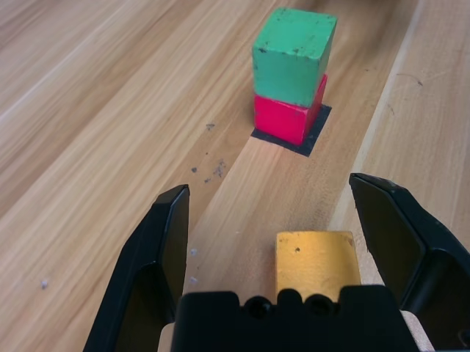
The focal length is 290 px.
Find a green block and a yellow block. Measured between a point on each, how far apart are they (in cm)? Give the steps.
Green block: pixel (292, 44), depth: about 16.3 cm
Yellow block: pixel (316, 260), depth: about 14.4 cm
Gap across the image: about 11.7 cm
Depth gap = 16.3 - 14.4 = 1.9 cm
Distance = sqrt(gap across the image^2 + depth gap^2) = sqrt(11.7^2 + 1.9^2) = 11.9 cm
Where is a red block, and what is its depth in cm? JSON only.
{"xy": [283, 120], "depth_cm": 20.7}
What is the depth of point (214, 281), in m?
0.18
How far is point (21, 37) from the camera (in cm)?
32.4
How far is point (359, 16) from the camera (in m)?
0.29
